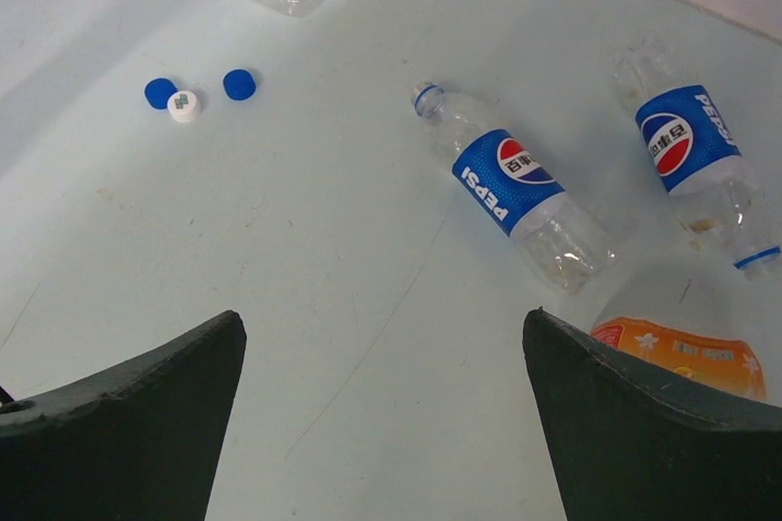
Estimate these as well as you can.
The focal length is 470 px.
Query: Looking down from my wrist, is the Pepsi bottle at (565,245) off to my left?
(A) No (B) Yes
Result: (A)
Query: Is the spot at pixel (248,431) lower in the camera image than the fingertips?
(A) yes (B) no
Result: (A)
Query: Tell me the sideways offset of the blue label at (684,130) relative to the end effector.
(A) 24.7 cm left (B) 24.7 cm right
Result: (B)
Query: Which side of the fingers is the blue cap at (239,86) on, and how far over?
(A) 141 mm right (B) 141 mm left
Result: (B)
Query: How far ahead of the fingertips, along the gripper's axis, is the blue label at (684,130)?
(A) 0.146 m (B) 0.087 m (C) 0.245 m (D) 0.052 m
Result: (C)
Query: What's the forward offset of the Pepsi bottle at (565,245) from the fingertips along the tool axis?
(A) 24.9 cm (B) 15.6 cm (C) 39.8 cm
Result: (B)
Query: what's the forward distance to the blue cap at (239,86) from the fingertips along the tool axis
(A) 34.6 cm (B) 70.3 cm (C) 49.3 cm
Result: (A)
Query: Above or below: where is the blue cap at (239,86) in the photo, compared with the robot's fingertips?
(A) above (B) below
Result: (A)
